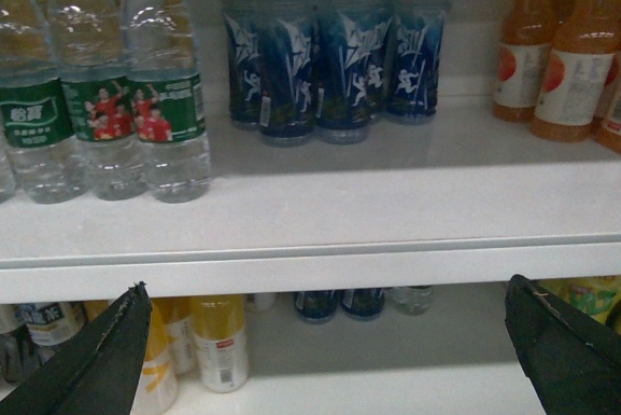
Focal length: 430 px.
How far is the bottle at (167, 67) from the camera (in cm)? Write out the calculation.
True size ~ 5.6 cm
Edge pixels: (128, 73), (197, 64)
Size in pixels = sqrt((197 - 128)**2 + (73 - 64)**2) = 70 px
Distance from the camera = focal length * true size / size in pixels = 430 * 5.6 / 70 = 34.4 cm
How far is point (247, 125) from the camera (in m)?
0.575
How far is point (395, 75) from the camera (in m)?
0.564
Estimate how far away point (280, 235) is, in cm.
36.4
